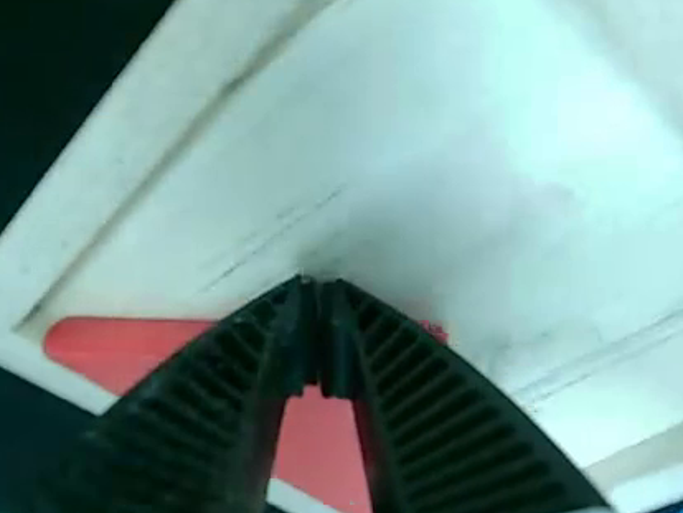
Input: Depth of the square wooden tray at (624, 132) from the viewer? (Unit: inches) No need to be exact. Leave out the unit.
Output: 4
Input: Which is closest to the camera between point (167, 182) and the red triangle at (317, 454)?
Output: point (167, 182)
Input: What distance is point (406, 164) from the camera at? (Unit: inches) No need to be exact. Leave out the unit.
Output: 4
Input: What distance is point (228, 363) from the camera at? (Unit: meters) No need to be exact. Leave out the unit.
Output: 0.11
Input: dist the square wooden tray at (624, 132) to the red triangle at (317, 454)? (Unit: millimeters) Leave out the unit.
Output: 89
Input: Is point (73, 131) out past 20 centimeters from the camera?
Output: no
